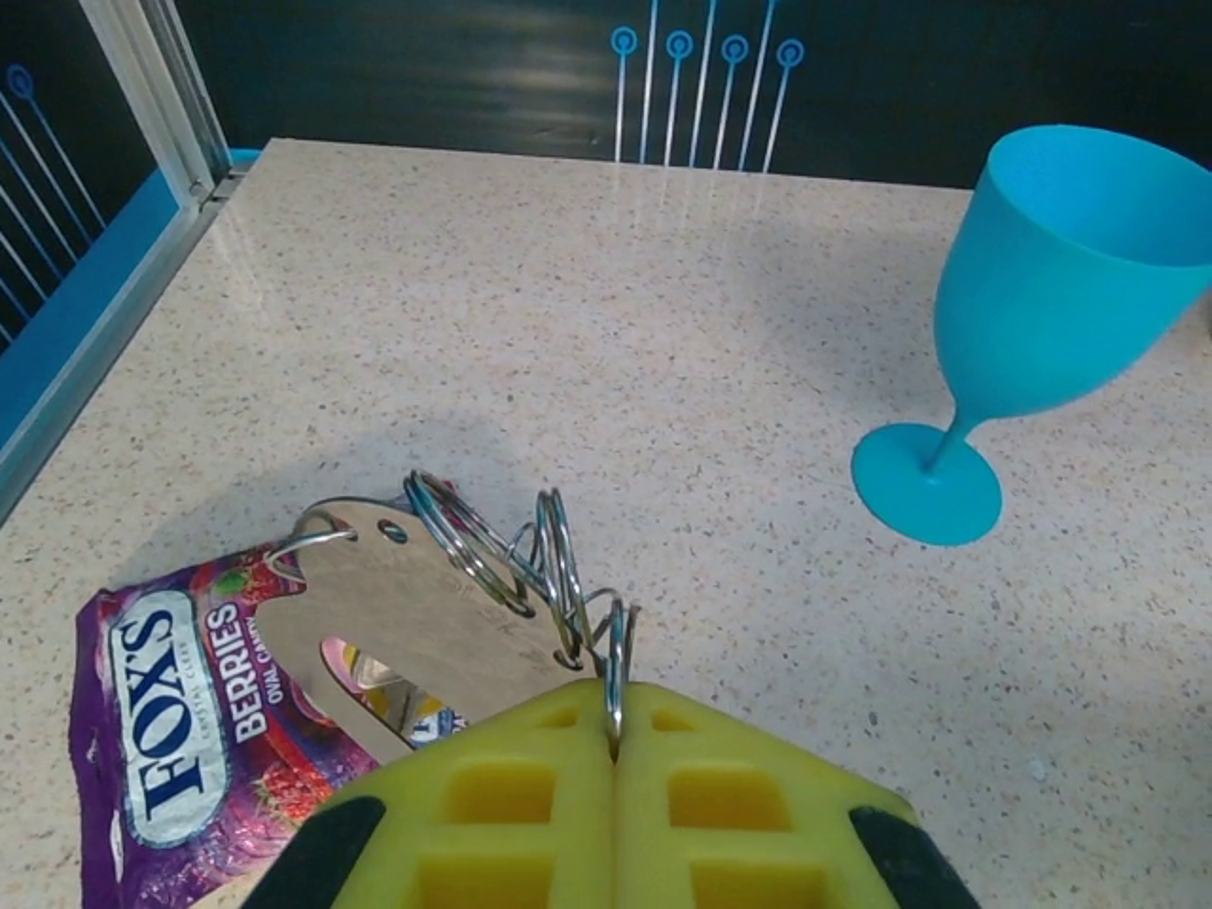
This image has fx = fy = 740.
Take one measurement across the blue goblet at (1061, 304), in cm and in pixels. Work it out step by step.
Real span ≈ 18.2 cm
Endpoints: (953, 544), (1136, 138)
Span in pixels = √((1136 − 953)² + (544 − 138)²) = 445 px
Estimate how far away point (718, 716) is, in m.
0.080
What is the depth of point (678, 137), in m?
0.537
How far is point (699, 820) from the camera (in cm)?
7.1
